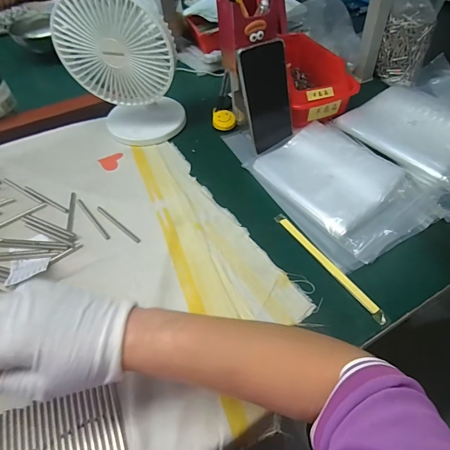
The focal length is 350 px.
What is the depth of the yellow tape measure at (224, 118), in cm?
63.0
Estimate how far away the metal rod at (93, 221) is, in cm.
49.7
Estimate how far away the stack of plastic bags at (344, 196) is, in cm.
51.8
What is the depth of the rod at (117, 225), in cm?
48.9
